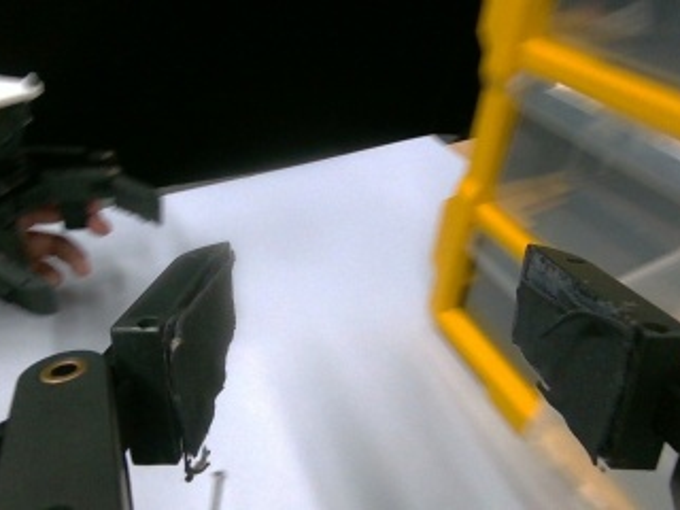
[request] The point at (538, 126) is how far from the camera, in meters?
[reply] Approximately 0.231 m.
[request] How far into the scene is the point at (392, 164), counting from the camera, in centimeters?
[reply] Approximately 54.4 cm.
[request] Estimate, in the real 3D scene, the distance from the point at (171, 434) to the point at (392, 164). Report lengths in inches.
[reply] Approximately 19.6 in.
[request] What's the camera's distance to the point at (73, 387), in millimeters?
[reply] Approximately 62 mm.
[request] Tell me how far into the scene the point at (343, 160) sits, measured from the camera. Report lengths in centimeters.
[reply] Approximately 54.9 cm.
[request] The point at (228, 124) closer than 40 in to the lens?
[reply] Yes.
